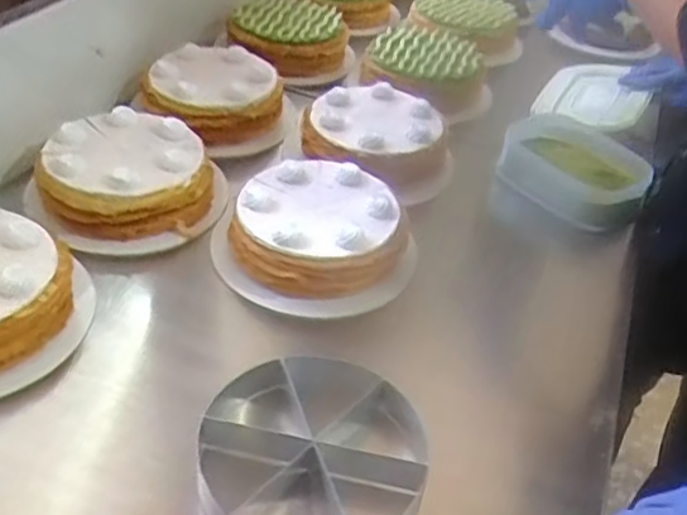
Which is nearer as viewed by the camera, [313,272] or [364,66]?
[313,272]

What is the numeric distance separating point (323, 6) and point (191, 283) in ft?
1.850

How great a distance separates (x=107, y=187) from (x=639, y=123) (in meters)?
0.744

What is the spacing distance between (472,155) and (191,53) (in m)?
0.388

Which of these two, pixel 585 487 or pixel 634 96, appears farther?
pixel 634 96

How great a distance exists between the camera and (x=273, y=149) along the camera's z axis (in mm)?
938

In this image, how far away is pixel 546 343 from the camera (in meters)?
0.926

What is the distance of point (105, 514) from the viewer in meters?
0.529

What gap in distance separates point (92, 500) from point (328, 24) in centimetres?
74.5

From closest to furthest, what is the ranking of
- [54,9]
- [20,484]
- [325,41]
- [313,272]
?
[20,484] → [313,272] → [54,9] → [325,41]

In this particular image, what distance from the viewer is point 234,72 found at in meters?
0.944

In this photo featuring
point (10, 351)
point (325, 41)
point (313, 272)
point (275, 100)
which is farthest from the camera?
point (325, 41)

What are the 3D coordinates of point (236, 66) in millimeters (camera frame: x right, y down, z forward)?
(-136, -245, 946)

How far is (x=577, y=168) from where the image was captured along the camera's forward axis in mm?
887

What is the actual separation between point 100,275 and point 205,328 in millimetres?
116

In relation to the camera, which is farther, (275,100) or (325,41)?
(325,41)

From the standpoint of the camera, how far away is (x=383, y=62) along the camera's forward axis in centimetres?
99.5

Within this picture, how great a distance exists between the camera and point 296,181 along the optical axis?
77.2cm

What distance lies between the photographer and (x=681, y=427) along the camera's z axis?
0.935 meters

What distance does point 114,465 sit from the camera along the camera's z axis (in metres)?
0.563

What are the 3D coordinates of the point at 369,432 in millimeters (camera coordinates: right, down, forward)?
(21, 139, 595)

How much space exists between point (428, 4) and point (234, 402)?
80.2cm

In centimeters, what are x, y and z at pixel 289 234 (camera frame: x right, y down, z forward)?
(-5.0, -2.2, 68.9)
